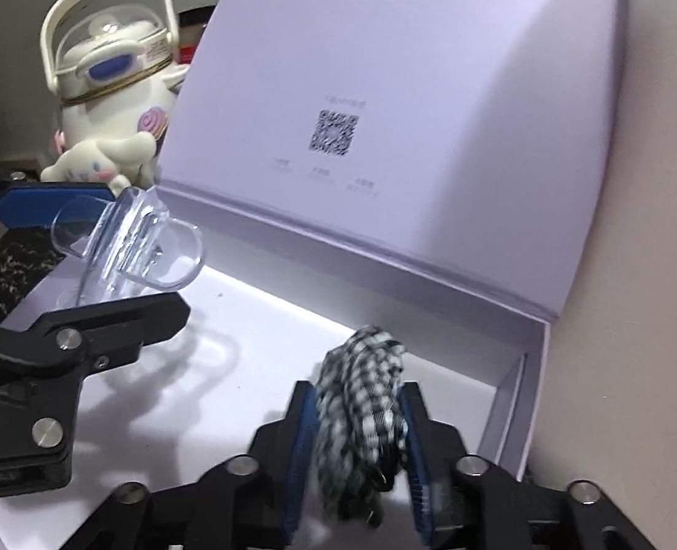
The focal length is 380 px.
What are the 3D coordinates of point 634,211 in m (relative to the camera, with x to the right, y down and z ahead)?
(0.097, -0.022, 0.096)

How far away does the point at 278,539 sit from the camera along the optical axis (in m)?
0.060

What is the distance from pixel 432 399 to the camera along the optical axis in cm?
16.6

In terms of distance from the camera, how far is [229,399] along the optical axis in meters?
0.169

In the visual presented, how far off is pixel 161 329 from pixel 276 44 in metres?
0.148

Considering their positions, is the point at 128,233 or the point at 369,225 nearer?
the point at 128,233

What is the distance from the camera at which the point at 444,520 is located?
0.060m

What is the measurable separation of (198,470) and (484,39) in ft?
0.727

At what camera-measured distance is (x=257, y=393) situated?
171mm

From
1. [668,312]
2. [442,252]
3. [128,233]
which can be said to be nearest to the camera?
[668,312]

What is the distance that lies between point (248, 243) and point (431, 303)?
9.7cm

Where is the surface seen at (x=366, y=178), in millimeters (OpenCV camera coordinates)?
(11, -40, 153)

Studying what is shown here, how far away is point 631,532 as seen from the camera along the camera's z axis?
0.144ft

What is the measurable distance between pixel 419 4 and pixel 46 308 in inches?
9.25

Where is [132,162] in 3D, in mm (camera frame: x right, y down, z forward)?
(-117, -65, 188)

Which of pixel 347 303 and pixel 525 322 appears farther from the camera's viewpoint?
pixel 347 303

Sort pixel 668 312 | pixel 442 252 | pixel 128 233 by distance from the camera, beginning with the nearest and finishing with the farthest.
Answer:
pixel 668 312 → pixel 128 233 → pixel 442 252

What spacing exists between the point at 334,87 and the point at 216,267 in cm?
12.6

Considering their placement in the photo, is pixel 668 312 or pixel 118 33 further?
pixel 118 33

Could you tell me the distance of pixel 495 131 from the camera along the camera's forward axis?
0.131 m

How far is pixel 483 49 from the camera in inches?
5.06

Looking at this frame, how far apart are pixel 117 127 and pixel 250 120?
0.289ft

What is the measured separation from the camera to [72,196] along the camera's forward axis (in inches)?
5.01
